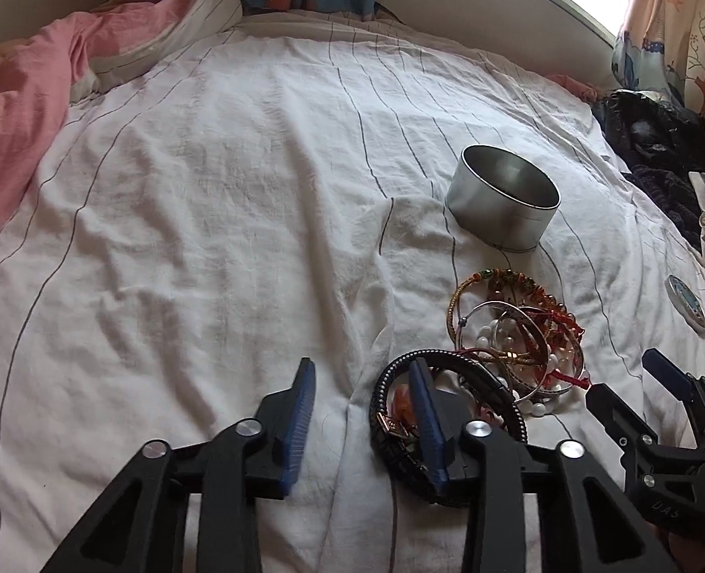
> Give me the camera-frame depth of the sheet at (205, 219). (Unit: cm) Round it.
18 cm
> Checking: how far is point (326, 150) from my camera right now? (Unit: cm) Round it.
25 cm
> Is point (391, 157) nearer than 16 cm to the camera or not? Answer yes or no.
no
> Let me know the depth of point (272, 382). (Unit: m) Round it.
0.13 m
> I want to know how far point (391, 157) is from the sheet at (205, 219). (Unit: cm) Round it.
19 cm
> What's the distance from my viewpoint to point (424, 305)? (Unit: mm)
187 mm
